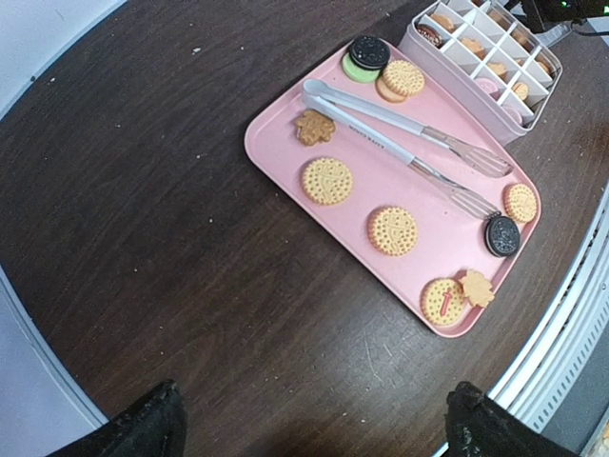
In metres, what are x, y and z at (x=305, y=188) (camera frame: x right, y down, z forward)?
(-0.006, -0.046, 0.298)

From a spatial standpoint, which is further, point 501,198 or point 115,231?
point 501,198

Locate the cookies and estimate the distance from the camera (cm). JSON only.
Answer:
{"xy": [326, 181], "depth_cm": 30.0}

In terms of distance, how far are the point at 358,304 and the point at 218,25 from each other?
0.364 metres

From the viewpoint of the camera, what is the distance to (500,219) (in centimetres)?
31.3

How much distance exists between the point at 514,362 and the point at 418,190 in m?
0.236

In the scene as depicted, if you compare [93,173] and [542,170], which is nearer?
[93,173]

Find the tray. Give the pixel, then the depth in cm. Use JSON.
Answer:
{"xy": [286, 143], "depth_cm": 31.1}

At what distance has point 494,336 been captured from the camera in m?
0.312

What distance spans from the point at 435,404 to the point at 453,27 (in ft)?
1.462

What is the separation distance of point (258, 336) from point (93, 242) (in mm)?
199

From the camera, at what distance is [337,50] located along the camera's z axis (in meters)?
0.335

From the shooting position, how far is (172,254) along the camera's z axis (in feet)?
0.954

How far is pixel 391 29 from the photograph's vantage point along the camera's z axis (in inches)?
13.67

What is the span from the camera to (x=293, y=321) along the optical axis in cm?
29.4

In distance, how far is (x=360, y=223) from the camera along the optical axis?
12.10 inches

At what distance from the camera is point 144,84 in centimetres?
30.8

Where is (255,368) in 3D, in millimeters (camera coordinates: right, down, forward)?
(-55, 124, 286)

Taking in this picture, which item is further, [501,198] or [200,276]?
[501,198]
